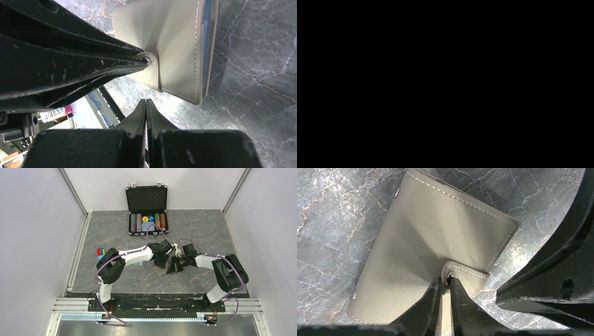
Q: Need depth of the counter at pixel (298, 203) from the camera. Measure in mm. Tell me briefly.
A: Somewhere near 128 mm.
Q: Next, the distance between the card holder at pixel (433, 236) and the counter at pixel (298, 203). Measure in mm. Tell me briefly.
A: Somewhere around 75 mm.
Q: Calculate the distance from the point at (556, 316) to the point at (521, 226). Measure in mm. Answer in a sentence.
A: The distance is about 64 mm.
Q: Measure the point at (381, 199) to the point at (431, 198), straight line. Measure in mm. Tell me briefly.
A: Just about 31 mm.
